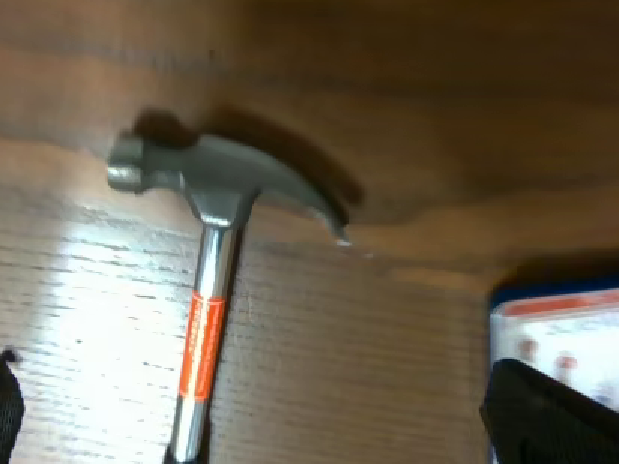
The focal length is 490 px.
sensor-to-point (140, 322) distance:
0.15 m
camera range to point (236, 293):
0.15 m
point (236, 293) to point (140, 322) straight line:
0.03 m
straight-line distance point (229, 454) to point (241, 233):
0.08 m
depth at point (241, 233):
0.14 m
